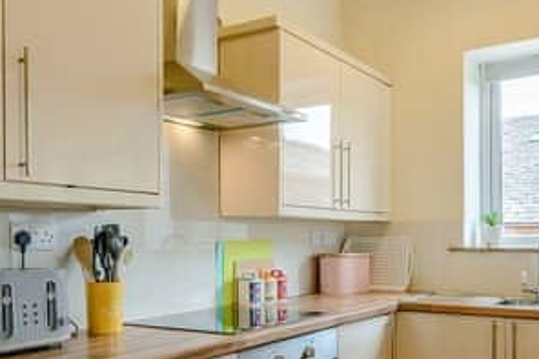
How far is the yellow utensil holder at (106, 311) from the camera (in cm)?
188.3
